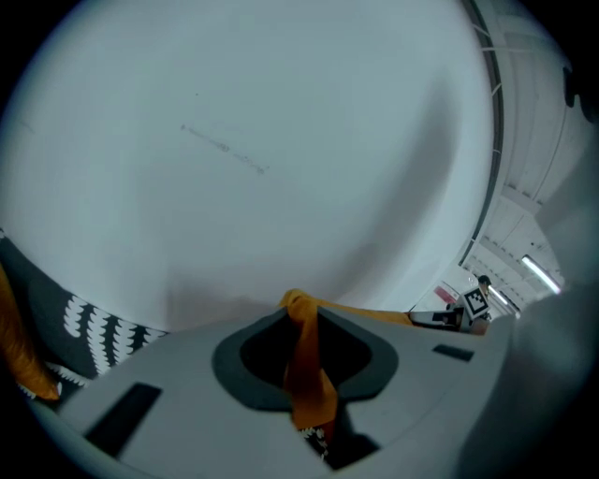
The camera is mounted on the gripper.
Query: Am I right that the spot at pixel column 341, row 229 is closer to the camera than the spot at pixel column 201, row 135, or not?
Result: No.
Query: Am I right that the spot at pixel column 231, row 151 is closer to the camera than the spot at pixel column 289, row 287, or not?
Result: Yes.
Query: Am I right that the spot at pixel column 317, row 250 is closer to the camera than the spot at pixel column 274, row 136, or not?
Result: No.
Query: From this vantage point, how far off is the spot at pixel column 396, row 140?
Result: ~17.9 cm.
